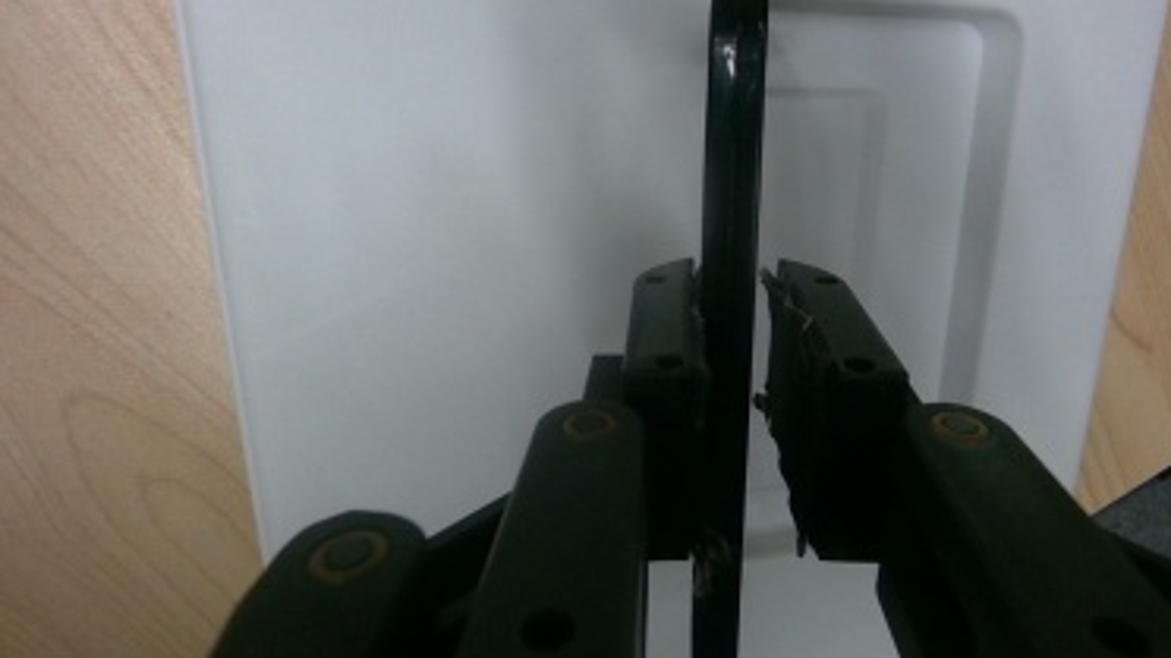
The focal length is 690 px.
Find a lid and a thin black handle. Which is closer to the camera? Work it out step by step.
Lid: at (454, 196), depth ≈ 14.0 cm
Thin black handle: at (731, 149), depth ≈ 8.4 cm
Compare the depths: 8.4 < 14.0
Closer to the camera: thin black handle
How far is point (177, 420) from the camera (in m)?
0.14
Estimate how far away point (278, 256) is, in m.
0.14
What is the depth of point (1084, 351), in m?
0.19
